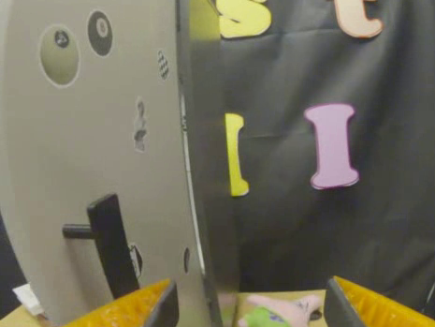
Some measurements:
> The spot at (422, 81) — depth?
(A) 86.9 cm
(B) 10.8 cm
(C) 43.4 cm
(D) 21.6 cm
A
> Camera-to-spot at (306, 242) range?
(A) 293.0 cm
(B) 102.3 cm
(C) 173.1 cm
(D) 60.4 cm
B
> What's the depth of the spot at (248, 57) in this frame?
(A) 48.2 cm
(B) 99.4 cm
B
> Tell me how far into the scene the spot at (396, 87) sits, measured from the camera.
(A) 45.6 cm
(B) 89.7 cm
B
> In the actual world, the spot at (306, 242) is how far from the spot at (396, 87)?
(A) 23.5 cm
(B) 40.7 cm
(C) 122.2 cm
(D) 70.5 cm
D
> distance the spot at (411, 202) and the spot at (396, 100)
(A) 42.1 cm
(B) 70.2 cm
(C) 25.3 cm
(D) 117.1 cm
A
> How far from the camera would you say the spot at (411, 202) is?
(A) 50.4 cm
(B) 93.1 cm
B
